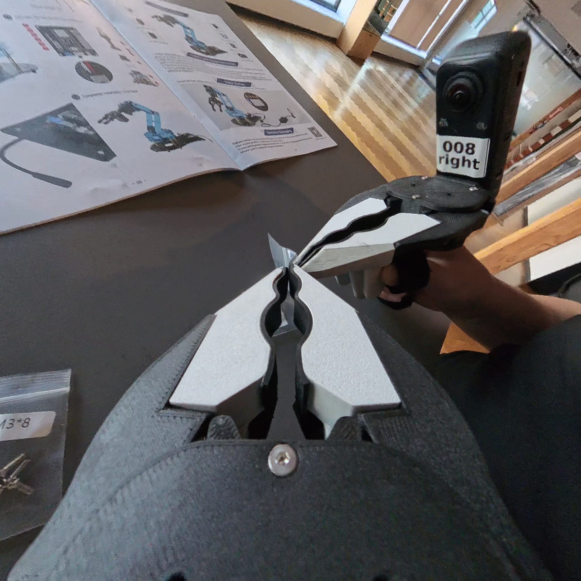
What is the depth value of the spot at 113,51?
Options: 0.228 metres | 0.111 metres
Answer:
0.228 metres
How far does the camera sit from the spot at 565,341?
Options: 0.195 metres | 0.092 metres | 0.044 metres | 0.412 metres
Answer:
0.195 metres
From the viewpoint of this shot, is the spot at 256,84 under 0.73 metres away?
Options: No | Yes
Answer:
Yes
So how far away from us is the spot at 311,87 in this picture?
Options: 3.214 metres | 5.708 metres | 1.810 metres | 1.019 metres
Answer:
3.214 metres
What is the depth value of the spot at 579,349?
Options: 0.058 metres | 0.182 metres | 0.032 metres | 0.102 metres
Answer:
0.182 metres
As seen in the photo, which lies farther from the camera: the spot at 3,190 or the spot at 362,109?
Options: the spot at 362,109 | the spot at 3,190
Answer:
the spot at 362,109
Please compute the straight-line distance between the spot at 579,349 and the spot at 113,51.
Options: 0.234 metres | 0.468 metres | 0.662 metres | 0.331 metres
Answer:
0.468 metres
